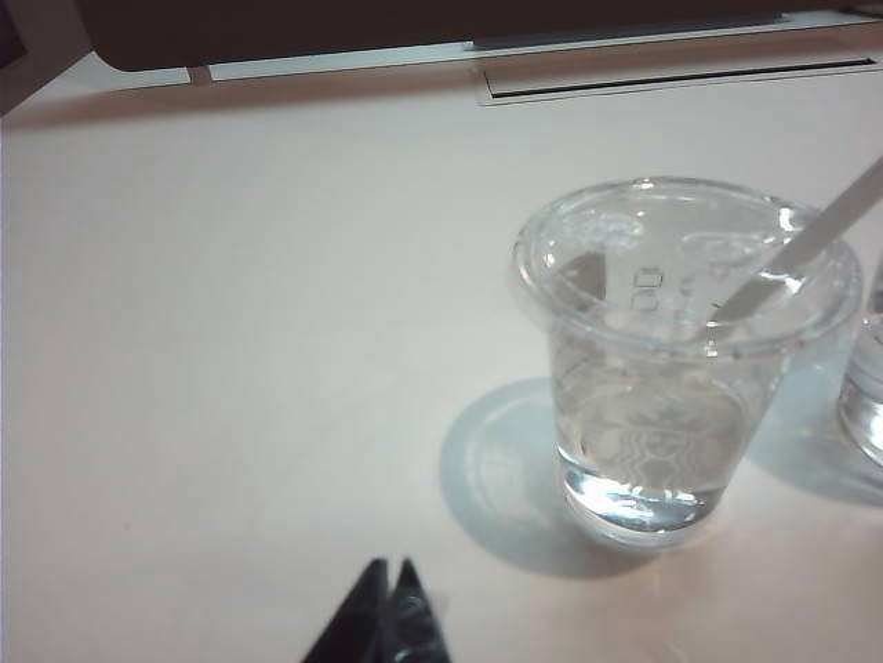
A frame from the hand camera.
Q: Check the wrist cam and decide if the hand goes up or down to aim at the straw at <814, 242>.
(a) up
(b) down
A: (a)
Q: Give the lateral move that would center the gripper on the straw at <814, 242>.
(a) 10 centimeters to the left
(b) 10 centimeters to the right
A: (b)
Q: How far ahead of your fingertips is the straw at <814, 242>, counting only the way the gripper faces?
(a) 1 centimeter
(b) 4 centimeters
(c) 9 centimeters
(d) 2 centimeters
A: (c)
